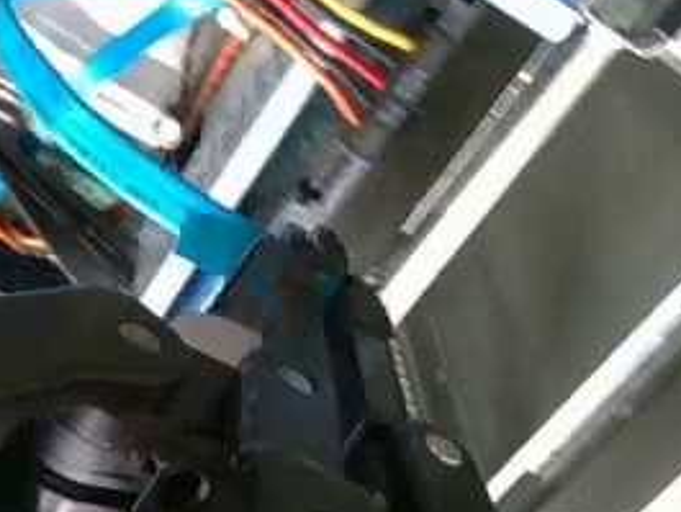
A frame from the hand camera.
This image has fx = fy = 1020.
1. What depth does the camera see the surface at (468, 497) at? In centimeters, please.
11.9
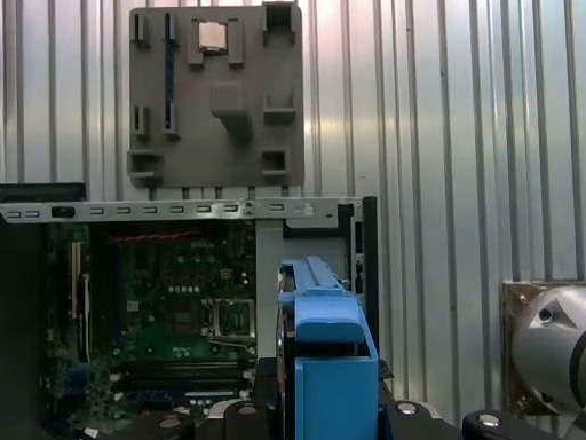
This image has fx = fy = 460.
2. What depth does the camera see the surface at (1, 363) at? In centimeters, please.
42.2
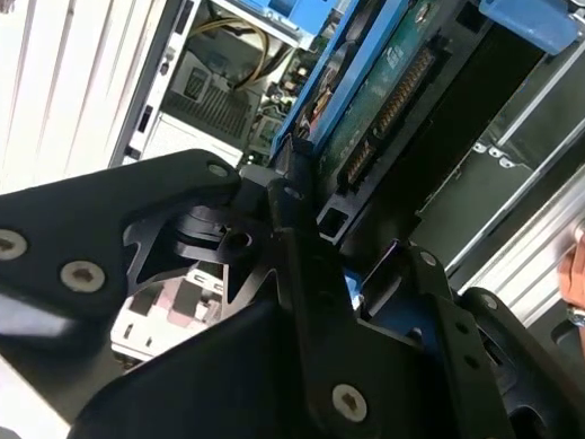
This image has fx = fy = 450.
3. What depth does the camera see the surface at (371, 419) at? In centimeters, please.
6.4
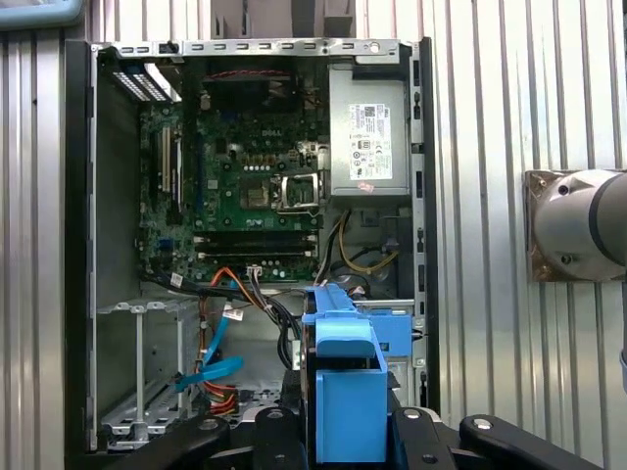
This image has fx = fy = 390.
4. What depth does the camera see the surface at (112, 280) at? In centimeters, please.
42.6
